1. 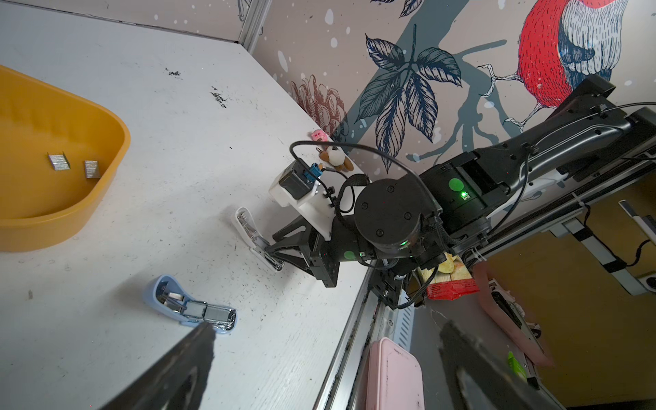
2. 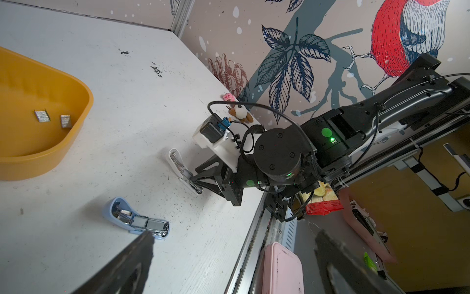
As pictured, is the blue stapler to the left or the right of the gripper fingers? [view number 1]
left
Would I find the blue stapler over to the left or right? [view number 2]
left
